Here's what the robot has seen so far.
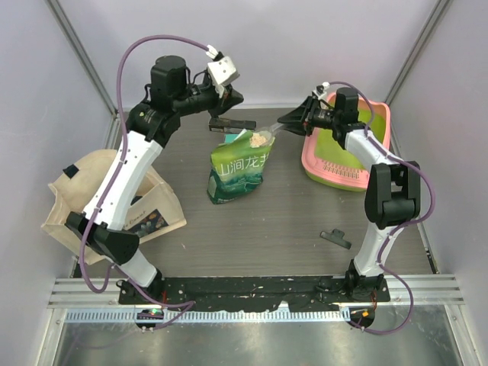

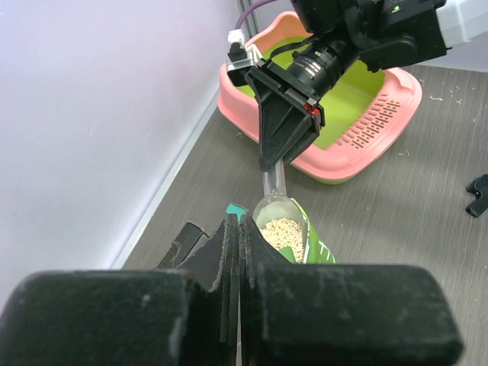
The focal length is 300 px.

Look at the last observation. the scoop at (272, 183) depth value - 34.6 cm.
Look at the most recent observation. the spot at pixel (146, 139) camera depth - 63.7 cm.
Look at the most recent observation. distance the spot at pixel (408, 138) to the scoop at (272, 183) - 39.2 cm.
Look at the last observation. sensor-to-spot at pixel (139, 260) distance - 61.8 cm.
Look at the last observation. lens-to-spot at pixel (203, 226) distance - 61.7 cm.
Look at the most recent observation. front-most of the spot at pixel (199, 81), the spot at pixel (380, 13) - The spot at pixel (380, 13).
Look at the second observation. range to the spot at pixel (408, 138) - 59.0 cm.
